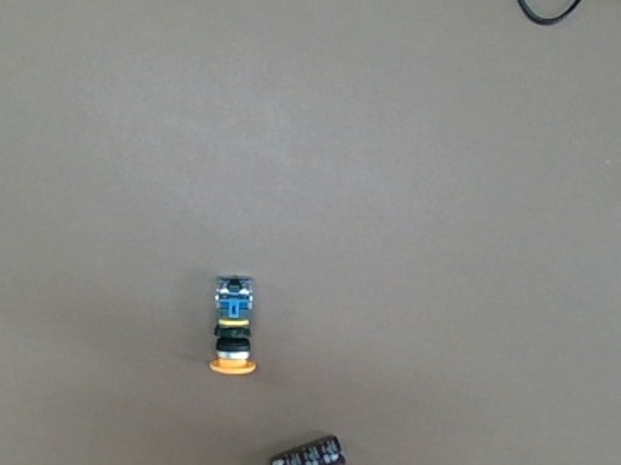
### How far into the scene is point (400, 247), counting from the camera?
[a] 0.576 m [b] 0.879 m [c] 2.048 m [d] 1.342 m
a

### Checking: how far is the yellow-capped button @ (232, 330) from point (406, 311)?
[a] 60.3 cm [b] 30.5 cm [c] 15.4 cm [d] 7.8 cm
c

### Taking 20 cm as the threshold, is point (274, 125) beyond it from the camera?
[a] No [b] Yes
b

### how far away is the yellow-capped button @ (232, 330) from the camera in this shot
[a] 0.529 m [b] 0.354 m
a

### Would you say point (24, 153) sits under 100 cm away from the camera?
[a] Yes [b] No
a

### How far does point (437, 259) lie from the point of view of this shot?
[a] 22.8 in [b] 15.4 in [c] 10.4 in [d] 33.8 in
a

